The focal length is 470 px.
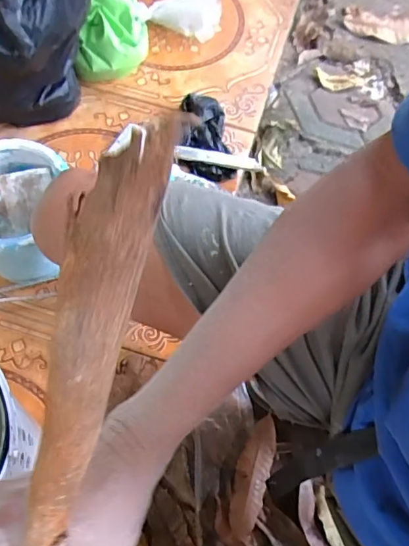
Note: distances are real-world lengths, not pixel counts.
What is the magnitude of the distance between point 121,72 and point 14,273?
0.393 metres

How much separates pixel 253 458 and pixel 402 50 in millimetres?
783

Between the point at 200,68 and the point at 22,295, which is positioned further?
the point at 200,68

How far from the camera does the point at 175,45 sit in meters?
0.867

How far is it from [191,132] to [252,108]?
0.134 metres

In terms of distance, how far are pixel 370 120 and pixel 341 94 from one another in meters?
0.070

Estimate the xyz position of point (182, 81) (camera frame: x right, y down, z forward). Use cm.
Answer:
(-4.0, -29.8, 82.2)

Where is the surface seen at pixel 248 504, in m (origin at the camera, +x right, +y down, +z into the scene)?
(0.052, 0.275, 0.524)

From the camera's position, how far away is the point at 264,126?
2.668 ft

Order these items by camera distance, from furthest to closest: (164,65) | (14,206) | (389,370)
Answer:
(164,65)
(14,206)
(389,370)

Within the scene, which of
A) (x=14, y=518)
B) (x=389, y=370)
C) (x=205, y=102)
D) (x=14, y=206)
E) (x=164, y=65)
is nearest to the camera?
(x=14, y=518)

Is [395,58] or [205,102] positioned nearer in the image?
[205,102]

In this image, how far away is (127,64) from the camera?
80.3 cm

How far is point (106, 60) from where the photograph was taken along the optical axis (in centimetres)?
78.4

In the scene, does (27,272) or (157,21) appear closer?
(27,272)

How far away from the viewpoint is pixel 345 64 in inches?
36.38

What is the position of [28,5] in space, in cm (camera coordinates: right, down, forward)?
(-21.3, -31.0, 60.9)

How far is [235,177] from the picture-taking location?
729 mm

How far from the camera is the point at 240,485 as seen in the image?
1.758 feet

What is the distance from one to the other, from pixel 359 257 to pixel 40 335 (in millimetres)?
428

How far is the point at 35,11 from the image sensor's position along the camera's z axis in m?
0.616

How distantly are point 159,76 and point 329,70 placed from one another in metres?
0.302

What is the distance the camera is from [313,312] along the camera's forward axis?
0.903 ft
